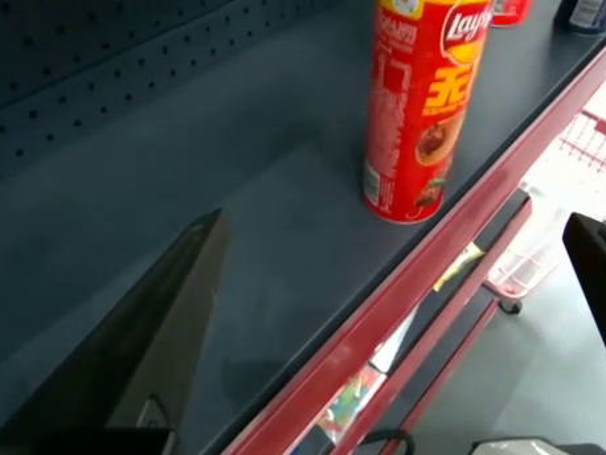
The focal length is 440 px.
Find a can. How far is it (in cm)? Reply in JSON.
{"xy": [430, 32], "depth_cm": 23.4}
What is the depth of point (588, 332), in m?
1.357
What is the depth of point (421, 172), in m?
0.310
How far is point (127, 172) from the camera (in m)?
0.373
